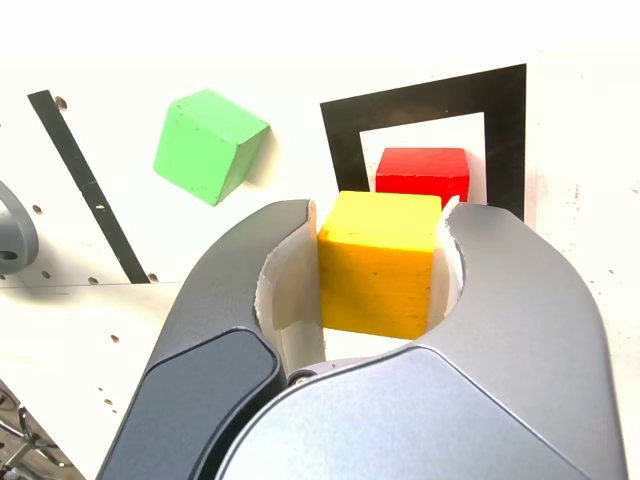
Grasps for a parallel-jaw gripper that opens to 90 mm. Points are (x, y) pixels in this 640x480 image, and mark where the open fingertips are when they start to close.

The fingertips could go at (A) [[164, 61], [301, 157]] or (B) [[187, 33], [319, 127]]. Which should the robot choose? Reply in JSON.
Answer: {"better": "A", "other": "misses"}

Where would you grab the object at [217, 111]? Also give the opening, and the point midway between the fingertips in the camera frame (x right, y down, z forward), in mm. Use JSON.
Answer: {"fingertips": [[155, 117], [270, 200]], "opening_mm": 80, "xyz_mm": [-60, -47, 225]}

